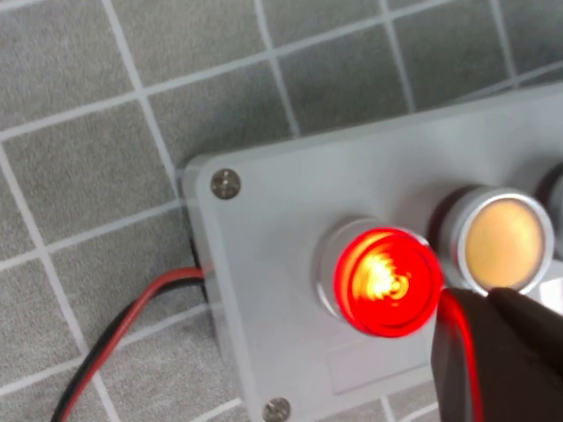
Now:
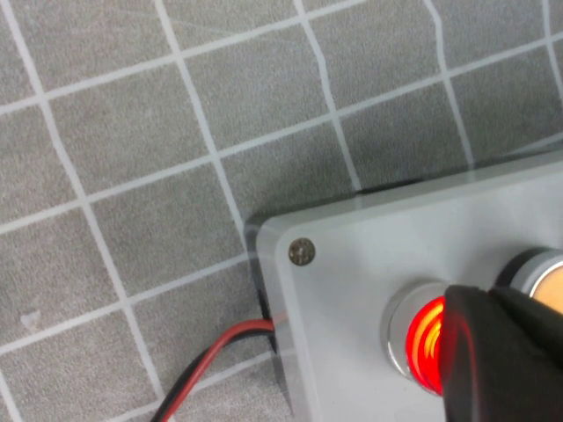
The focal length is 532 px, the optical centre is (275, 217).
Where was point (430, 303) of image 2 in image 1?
[360, 237]
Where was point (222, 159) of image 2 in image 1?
[149, 97]
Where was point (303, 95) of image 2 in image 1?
[238, 30]
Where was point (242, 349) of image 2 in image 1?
[174, 301]
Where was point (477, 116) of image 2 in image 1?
[419, 61]
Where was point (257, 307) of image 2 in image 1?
[190, 257]
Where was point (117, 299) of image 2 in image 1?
[33, 247]
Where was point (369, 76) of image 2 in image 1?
[308, 13]
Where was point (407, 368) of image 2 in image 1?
[336, 307]
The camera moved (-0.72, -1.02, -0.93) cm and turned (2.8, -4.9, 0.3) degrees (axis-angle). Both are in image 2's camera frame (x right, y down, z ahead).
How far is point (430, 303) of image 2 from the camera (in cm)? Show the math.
Match in image 1: (360, 237)
Lens distortion: small
Corrected for the turn = (360, 237) rotated by (-2.8, 4.9, -0.3) degrees = (408, 263)
Parallax in y = 263 − 303 = -40 px
Pixels from centre = 263 − 217 = 46 px
Depth = (focal length × move down − pixels from centre × move ahead) ÷ parallax = (532 × (-1.02) − 46 × (-0.93)) ÷ (-40) = (-542.64 − (-42.78)) ÷ (-40) = -499.86 ÷ (-40) = 12.5 cm
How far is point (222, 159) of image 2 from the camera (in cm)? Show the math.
Match in image 1: (149, 97)
Lens distortion: small
Corrected for the turn = (149, 97) rotated by (-2.8, 4.9, -0.3) degrees = (197, 126)
Parallax in y = 126 − 159 = -33 px
Pixels from centre = 126 − 217 = -91 px
Depth = (focal length × move down − pixels from centre × move ahead) ÷ parallax = (532 × (-1.02) − (-91) × (-0.93)) ÷ (-33) = (-542.64 − 84.63) ÷ (-33) = -627.27 ÷ (-33) = 19.0 cm
